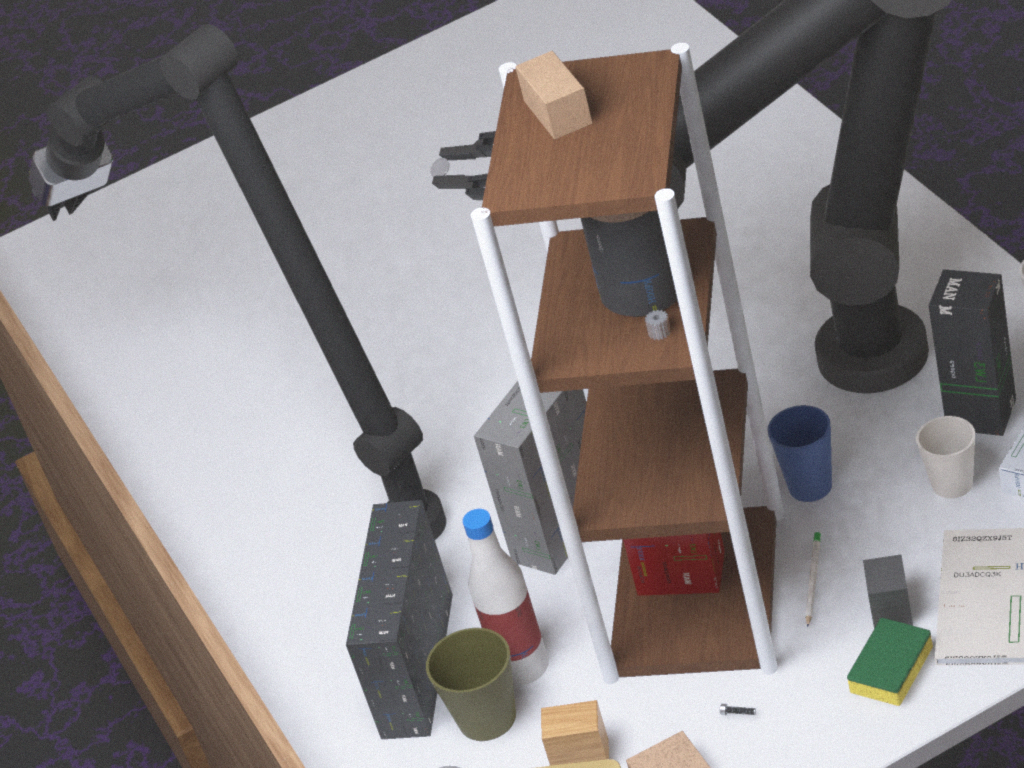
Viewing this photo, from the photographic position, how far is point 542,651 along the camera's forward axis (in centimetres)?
286.9

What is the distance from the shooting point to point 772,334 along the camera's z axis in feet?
10.565

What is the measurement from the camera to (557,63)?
2.513 meters

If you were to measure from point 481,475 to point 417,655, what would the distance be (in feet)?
1.224

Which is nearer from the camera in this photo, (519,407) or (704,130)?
(704,130)

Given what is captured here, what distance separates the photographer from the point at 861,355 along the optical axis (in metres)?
3.098

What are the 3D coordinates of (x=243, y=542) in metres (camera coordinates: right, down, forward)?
(-0.322, 0.190, 3.144)

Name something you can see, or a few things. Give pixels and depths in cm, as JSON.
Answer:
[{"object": "pencil", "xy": [812, 577], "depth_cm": 289.2}, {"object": "sponge", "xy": [890, 661], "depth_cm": 275.2}]

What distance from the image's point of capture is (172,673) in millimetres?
3473

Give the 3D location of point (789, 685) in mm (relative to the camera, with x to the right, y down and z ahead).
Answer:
(296, 321, 2793)

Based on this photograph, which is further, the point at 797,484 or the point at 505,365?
the point at 505,365

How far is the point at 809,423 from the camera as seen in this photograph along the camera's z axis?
2982 millimetres

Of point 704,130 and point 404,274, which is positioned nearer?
point 704,130

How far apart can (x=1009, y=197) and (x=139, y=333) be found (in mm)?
1658

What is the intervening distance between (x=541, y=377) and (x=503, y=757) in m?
0.469

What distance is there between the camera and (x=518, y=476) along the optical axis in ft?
9.501

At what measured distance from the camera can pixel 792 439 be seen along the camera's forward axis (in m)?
2.995

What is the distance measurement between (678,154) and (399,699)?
25.84 inches
